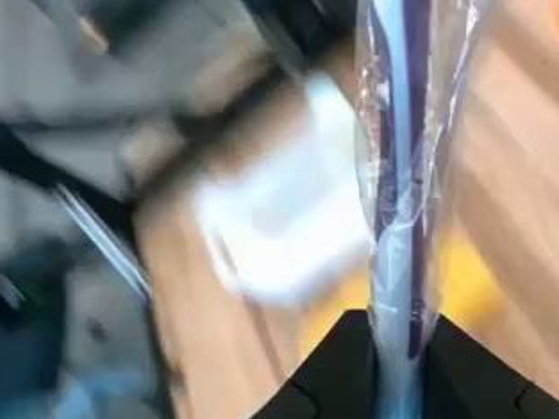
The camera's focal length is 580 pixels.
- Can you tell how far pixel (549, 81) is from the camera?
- Around 51.1 centimetres.
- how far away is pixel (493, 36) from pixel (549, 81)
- Estimated: 8.9 centimetres.
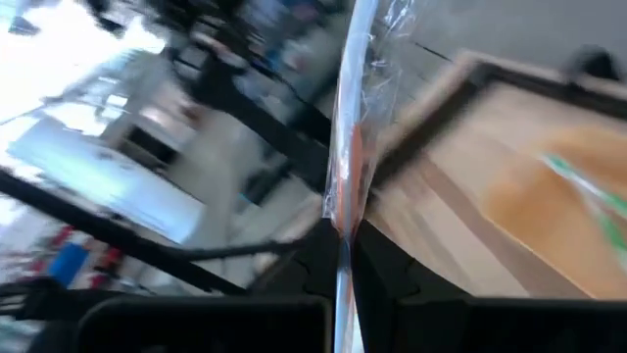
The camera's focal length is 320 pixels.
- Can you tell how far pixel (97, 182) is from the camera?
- Around 355.9 centimetres.
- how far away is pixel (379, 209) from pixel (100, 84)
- Estimated: 428.6 centimetres.
